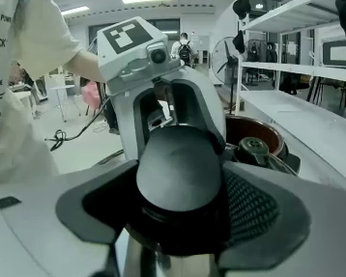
which is deeper the spot at (141,98) or the knob at (179,163)
spot at (141,98)
Who is nearer to the camera, the spot at (245,128) or the spot at (297,115)?
spot at (245,128)
How far off is the spot at (249,39) from whoever took this picture in cm?
376.9
